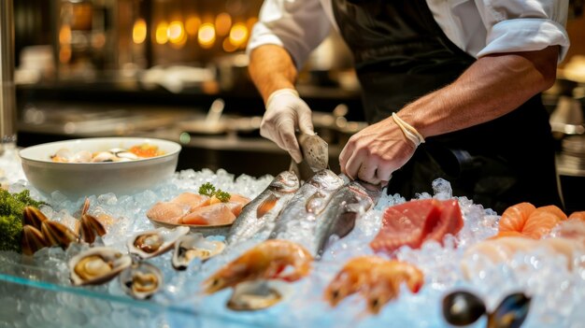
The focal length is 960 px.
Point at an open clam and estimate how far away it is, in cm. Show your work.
Position in the image: (97, 265)
Edge pixels: (69, 273), (130, 257)
Apparent size = √((130 − 69)² + (273 − 257)²) = 63 px
Actual size ≈ 8.3 cm
Distance = focal length × actual size ÷ apparent size = 960 × 8.3 ÷ 63 = 126.5 cm
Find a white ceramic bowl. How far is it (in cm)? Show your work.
Position in the image: (98, 171)
Edge pixels: (23, 169), (175, 164)
Apparent size = √((175 − 23)² + (169 − 164)²) = 152 px
Actual size ≈ 26.2 cm
Distance = focal length × actual size ÷ apparent size = 960 × 26.2 ÷ 152 = 165.5 cm
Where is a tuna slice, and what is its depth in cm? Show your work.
Position in the image: (417, 224)
Edge pixels: (370, 243), (460, 210)
Apparent size = √((460 − 370)² + (243 − 210)²) = 96 px
Actual size ≈ 13.6 cm
Distance = focal length × actual size ÷ apparent size = 960 × 13.6 ÷ 96 = 136.0 cm
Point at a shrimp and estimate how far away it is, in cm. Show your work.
Position in the image: (263, 265)
Edge pixels: (203, 282), (309, 253)
Apparent size = √((309 − 203)² + (282 − 253)²) = 110 px
Actual size ≈ 14.3 cm
Distance = focal length × actual size ÷ apparent size = 960 × 14.3 ÷ 110 = 124.8 cm
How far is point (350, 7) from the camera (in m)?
2.04
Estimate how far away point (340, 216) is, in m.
1.38
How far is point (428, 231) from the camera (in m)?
1.37
